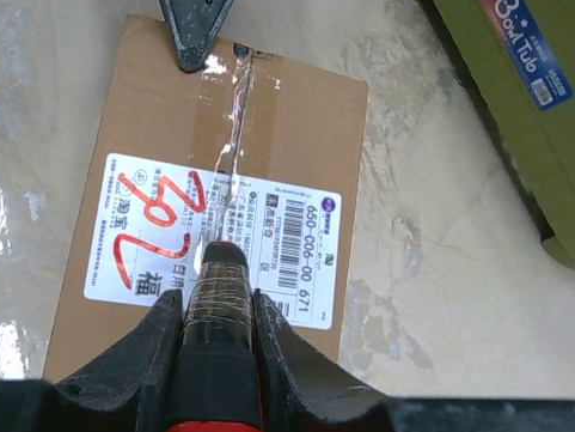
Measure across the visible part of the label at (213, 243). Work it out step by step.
Real span ≈ 13.0 cm
Edges: (94, 224), (337, 264)
Apparent span = √((337 - 94)² + (264 - 224)²) = 246 px
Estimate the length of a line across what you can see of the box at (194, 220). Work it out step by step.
Real span ≈ 14.5 cm
Edges: (83, 195), (349, 255)
Apparent span = √((349 - 83)² + (255 - 195)²) = 273 px
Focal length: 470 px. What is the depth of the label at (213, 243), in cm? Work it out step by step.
Depth = focal length · real span / apparent span = 470 · 13.0 / 246 = 24.8 cm
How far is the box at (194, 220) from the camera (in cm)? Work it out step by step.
Depth = focal length · real span / apparent span = 470 · 14.5 / 273 = 25.0 cm
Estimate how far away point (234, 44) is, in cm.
26.3
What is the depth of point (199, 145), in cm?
24.9
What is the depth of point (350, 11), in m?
0.40
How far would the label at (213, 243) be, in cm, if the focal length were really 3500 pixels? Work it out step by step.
Depth = focal length · real span / apparent span = 3500 · 13.0 / 246 = 185.0 cm
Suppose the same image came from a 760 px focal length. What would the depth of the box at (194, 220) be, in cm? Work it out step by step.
Depth = focal length · real span / apparent span = 760 · 14.5 / 273 = 40.4 cm
